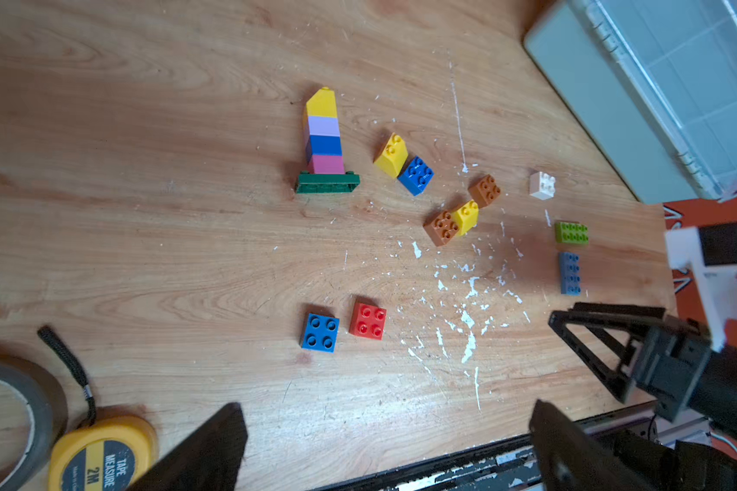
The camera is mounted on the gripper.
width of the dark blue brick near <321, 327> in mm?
31
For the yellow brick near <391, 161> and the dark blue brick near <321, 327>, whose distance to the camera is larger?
yellow brick
